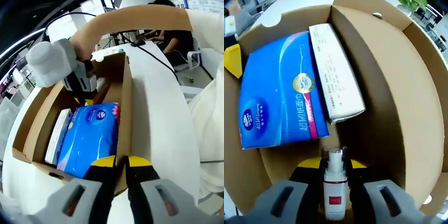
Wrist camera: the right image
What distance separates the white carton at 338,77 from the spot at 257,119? roughly 7.7 centimeters
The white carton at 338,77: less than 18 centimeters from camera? yes
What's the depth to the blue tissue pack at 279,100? It's roughly 7.0 centimeters from the lens.
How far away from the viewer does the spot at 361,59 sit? The camera is 6.4 centimeters from the spot at 361,59.
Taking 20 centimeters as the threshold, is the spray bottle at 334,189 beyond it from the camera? no
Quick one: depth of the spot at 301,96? 7.4 centimeters from the camera.
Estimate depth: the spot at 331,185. Around 9.1 centimeters.
